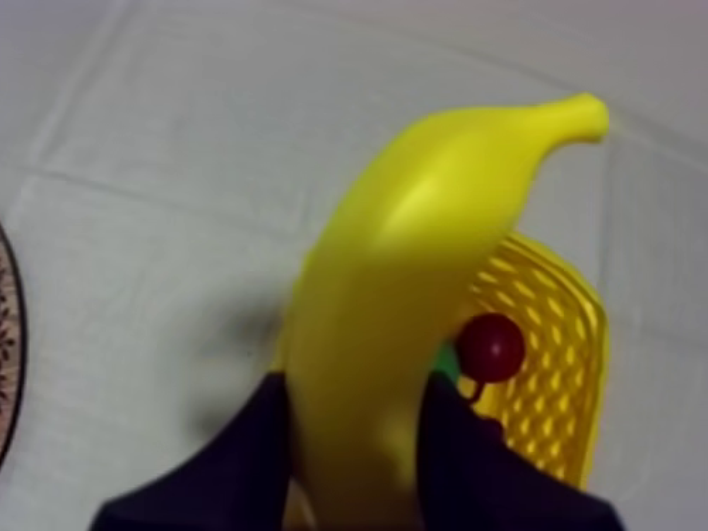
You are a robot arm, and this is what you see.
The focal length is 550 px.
Of pixel [543, 410] and pixel [379, 95], the one in front from the camera's view is pixel [543, 410].
The vector from pixel [267, 243] to pixel [639, 480] has a length of 0.331 meters.
The distance between the camera and pixel [512, 308] comes out to 0.346 meters.
